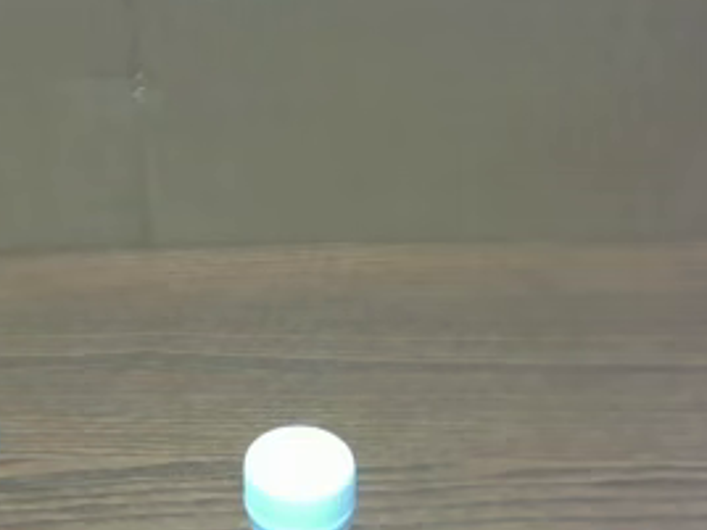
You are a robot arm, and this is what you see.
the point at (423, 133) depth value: 60.8 centimeters
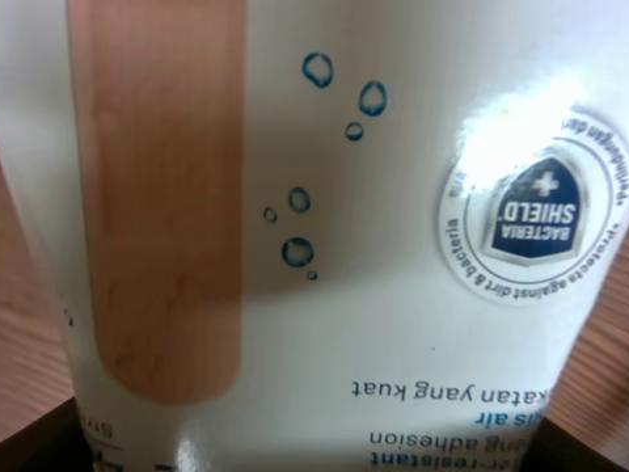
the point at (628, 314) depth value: 25.0 centimeters
